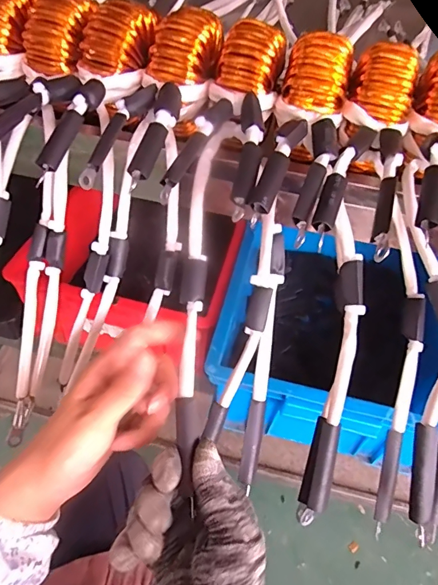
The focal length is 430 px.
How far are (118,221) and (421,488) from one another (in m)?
0.286

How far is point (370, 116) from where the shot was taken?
12.43 inches

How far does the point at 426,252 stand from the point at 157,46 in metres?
0.254

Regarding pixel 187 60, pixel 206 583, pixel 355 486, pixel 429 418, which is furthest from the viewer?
pixel 355 486

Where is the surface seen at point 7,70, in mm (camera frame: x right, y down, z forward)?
(-180, -189, 364)

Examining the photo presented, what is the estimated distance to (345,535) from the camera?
1059 mm

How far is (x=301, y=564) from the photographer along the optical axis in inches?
40.01

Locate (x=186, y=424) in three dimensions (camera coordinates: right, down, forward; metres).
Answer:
(-0.022, 0.087, 0.282)

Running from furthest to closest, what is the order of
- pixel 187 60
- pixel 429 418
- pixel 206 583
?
pixel 187 60, pixel 429 418, pixel 206 583

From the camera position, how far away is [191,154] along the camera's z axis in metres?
0.293

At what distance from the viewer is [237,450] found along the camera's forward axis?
102.4 centimetres

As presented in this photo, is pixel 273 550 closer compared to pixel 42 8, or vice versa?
pixel 42 8

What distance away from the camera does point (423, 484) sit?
267 mm

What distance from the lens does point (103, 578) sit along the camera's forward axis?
448 mm

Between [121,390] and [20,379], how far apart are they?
127mm

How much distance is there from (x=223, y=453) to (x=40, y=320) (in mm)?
765

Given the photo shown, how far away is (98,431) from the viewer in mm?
268

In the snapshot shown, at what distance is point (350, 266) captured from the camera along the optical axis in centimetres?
30.1

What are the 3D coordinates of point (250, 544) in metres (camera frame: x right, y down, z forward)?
(0.018, 0.141, 0.239)

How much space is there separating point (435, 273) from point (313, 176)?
10.9 centimetres

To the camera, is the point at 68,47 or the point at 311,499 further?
the point at 68,47

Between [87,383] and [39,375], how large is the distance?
0.091 meters

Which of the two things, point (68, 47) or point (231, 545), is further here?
point (68, 47)
